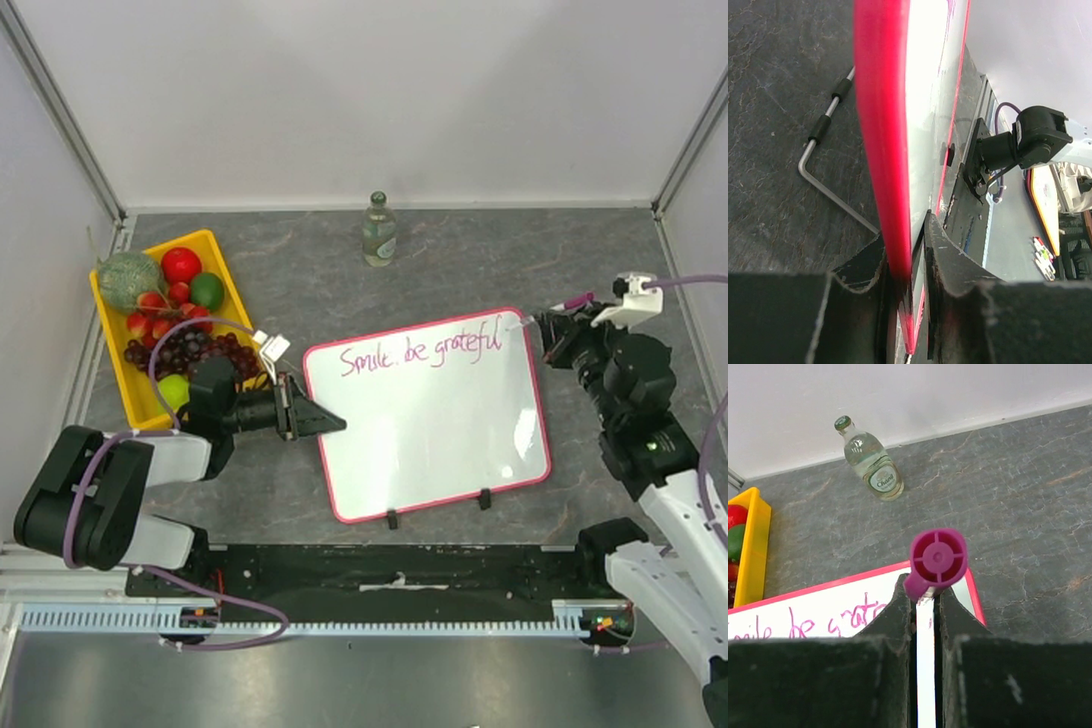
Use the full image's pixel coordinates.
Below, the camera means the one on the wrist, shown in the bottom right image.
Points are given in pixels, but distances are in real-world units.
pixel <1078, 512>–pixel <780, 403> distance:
25.1 inches.
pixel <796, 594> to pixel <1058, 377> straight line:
21.1 inches.
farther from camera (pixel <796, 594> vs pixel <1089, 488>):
Pixel <1089, 488>.
